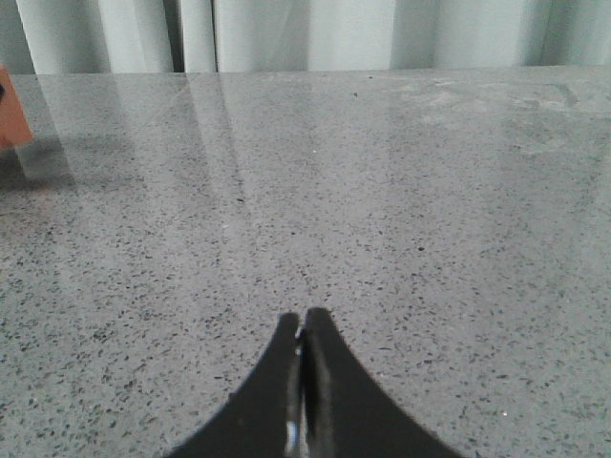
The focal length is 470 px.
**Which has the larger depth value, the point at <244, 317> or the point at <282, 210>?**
point at <282, 210>

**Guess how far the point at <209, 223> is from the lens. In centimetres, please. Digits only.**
30

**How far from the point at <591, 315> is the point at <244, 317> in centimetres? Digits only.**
16

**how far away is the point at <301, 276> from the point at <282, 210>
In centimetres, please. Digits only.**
7

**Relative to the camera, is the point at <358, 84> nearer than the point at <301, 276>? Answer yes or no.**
No.

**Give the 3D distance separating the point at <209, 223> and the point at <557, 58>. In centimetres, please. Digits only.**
57

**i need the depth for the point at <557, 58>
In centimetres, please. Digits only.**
64

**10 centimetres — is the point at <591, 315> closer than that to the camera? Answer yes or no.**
No.

